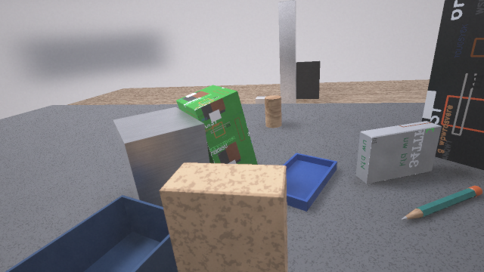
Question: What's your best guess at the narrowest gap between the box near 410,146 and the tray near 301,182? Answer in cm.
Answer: approximately 2.2 centimetres

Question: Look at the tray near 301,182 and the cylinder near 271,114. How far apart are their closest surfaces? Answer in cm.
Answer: approximately 12.9 centimetres

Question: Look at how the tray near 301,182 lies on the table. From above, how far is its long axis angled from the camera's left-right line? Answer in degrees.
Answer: approximately 54°

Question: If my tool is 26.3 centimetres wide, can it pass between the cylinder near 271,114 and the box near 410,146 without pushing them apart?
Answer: no

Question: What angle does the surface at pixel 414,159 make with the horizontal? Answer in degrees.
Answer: approximately 90°

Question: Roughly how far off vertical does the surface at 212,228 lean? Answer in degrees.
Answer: approximately 0°

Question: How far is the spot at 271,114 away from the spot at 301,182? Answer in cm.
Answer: approximately 18.8 centimetres

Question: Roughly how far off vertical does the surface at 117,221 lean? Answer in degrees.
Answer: approximately 0°

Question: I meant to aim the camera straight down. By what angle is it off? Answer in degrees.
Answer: approximately 69°

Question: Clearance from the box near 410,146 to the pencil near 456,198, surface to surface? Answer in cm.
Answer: approximately 4.1 centimetres

